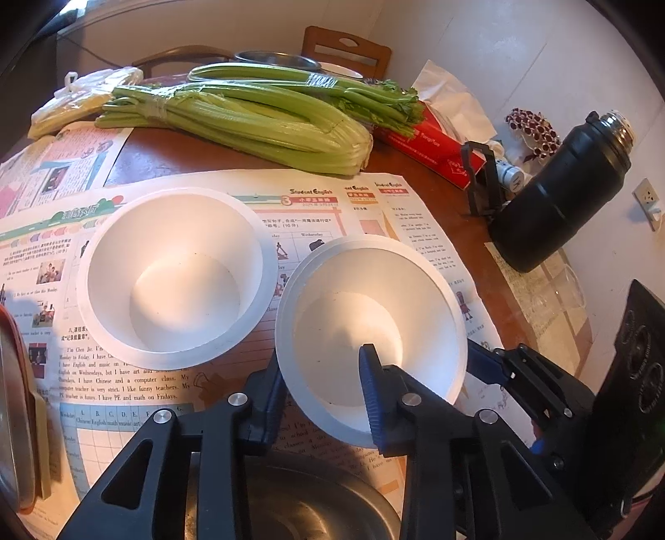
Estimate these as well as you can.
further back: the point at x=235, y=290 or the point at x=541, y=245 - The point at x=541, y=245.
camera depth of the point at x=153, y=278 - 0.147 metres.
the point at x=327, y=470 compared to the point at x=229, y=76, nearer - The point at x=327, y=470.
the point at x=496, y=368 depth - 0.122 metres.
